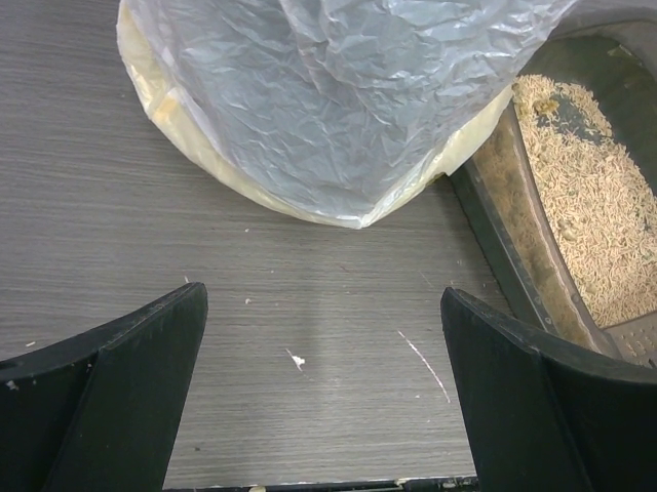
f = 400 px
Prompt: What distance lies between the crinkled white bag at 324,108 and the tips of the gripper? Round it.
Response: Around 11 cm, I'd say.

